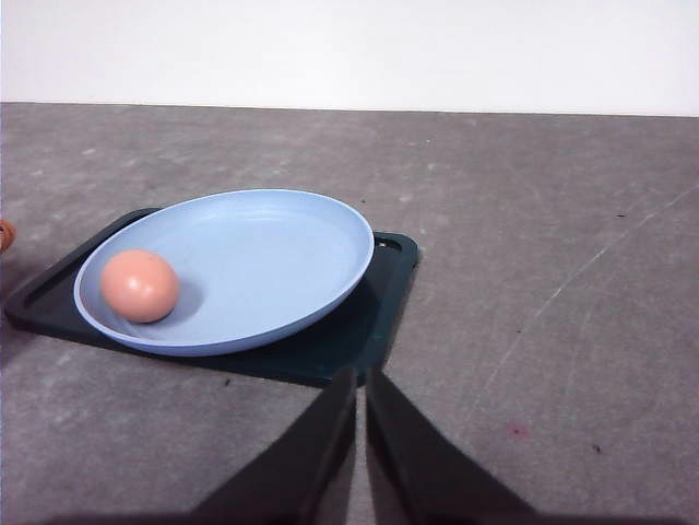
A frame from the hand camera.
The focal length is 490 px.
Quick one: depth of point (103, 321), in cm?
30.0 centimetres
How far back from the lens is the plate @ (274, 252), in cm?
38.4 centimetres
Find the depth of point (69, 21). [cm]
74.9 centimetres
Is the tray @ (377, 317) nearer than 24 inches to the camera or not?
yep
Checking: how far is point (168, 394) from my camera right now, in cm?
27.8 centimetres
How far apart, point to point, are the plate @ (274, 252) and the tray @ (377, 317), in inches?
4.4 inches
